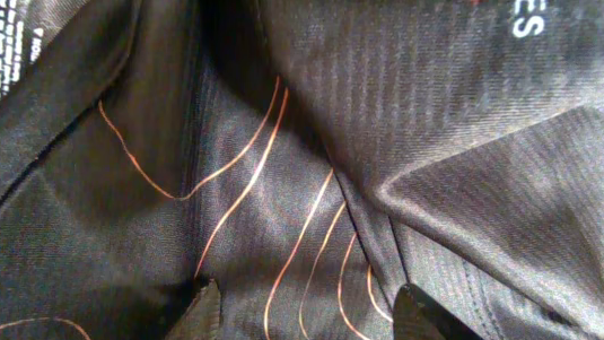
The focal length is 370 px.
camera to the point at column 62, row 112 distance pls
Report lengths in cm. About 7.9 cm
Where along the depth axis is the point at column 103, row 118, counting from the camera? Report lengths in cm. About 8.2 cm
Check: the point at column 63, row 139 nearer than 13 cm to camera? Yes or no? Yes
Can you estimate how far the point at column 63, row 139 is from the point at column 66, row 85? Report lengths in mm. About 12 mm
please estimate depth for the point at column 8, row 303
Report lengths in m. About 0.086 m
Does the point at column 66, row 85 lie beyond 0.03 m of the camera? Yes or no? Yes
